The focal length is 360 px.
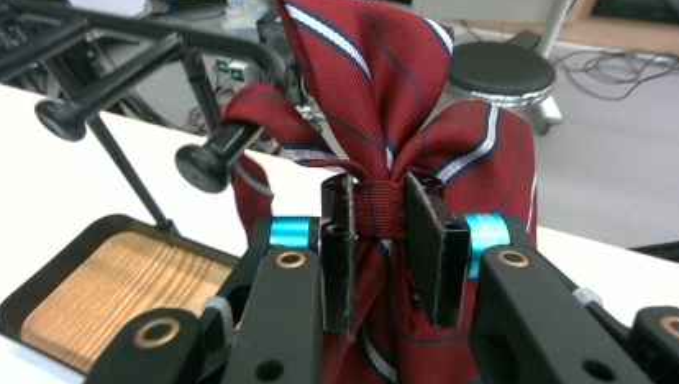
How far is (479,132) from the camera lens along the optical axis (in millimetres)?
103

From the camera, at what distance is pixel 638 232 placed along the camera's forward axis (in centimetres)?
107.6

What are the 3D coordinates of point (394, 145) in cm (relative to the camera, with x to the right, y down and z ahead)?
(1.5, -1.3, 10.0)

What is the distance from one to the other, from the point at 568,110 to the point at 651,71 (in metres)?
0.660

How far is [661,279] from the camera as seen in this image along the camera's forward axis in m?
0.279

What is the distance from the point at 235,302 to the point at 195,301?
20.0cm

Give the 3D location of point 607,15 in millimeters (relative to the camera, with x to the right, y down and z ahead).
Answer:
(1411, -928, 1844)

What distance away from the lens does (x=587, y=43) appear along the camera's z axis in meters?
1.933

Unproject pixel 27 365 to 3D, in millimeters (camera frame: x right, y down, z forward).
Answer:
(-199, 110, 229)

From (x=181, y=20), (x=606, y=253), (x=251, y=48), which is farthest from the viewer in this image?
(x=181, y=20)

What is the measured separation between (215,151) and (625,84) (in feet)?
7.135

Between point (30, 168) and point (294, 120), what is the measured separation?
1.336ft

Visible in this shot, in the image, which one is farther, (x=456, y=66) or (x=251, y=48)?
(x=456, y=66)

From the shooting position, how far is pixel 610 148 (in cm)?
134.7

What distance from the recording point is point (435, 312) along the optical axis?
7.7 cm

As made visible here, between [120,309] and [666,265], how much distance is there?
16.54 inches

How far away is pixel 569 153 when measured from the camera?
1332 millimetres

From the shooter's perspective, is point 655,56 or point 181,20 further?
point 181,20

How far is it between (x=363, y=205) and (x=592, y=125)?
5.664ft

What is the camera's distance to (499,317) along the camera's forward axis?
2.45 inches

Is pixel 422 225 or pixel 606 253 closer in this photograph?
pixel 422 225

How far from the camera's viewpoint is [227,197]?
327 millimetres

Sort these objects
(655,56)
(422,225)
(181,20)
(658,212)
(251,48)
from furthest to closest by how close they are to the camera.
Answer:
(181,20) > (655,56) > (658,212) > (251,48) > (422,225)
